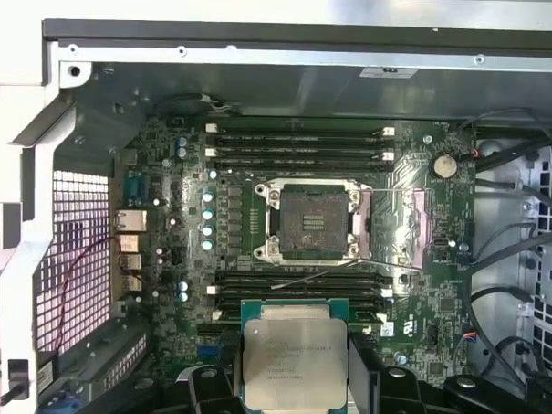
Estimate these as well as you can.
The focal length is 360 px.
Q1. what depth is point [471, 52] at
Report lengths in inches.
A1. 6.6

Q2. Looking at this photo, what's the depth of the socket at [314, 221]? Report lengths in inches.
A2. 12.5

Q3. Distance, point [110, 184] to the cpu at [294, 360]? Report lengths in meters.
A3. 0.210

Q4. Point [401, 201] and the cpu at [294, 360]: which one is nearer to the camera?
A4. cpu at [294, 360]

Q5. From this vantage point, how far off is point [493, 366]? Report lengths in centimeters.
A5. 32.0

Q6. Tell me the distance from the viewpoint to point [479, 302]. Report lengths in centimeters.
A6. 33.5

